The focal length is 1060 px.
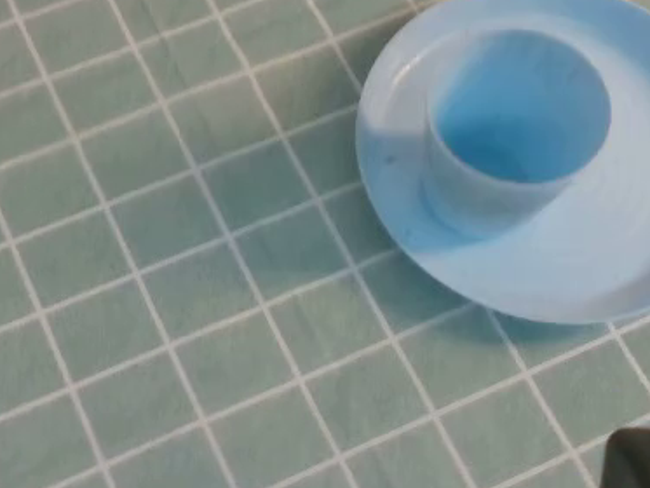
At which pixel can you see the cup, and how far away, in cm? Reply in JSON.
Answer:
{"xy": [518, 136], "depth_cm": 50.3}

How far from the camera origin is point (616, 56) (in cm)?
55.9

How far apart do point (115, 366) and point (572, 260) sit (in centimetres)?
22.2

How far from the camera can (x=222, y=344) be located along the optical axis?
495mm

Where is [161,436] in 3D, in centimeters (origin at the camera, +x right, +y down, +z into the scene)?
(-7.4, 8.7, 47.7)

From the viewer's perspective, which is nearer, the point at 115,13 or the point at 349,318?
the point at 349,318

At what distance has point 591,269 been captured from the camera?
1.678 ft

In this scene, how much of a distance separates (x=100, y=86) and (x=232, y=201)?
9.6cm

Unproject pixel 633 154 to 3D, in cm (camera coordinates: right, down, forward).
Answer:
(15.3, -4.5, 53.6)

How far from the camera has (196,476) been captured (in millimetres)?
470

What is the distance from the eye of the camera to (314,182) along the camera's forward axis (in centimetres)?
53.0

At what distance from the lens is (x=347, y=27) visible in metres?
0.566

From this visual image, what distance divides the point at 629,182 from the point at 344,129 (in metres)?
0.143

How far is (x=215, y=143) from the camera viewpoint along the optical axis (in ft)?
1.760

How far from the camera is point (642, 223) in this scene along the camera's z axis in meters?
0.521

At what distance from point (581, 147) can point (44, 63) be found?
0.276m

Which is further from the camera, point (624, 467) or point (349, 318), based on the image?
point (349, 318)

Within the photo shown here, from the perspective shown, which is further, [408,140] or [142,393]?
[408,140]
